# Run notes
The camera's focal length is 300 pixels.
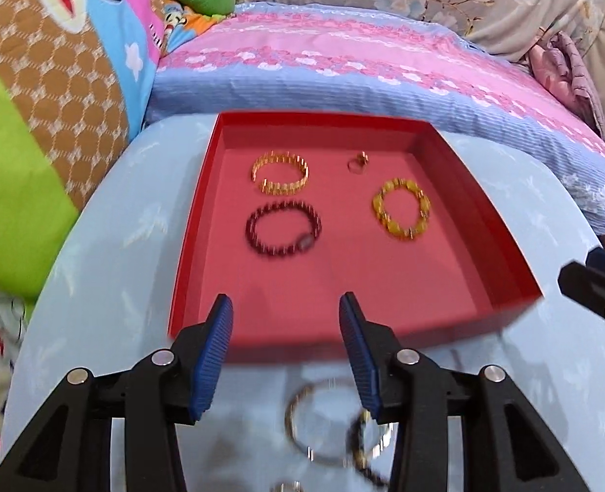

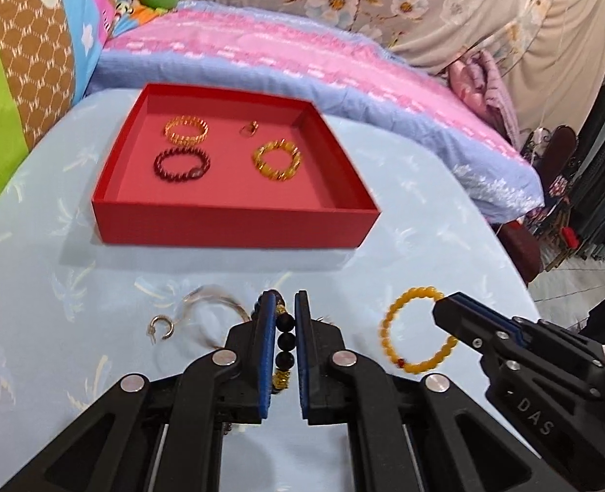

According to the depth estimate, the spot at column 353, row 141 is 46.2 cm from the camera.
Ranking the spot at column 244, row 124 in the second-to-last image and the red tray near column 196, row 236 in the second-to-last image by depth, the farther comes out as the spot at column 244, row 124 in the second-to-last image.
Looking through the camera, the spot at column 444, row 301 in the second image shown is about 16.1 cm away.
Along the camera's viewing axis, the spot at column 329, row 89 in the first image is 40.2 cm out.
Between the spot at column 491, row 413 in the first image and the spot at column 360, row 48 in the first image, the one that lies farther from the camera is the spot at column 360, row 48 in the first image.
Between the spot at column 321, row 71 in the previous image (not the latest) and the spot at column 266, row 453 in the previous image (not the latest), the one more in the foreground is the spot at column 266, row 453 in the previous image (not the latest).
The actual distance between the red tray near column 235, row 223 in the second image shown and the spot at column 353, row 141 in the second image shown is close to 31.1 cm.
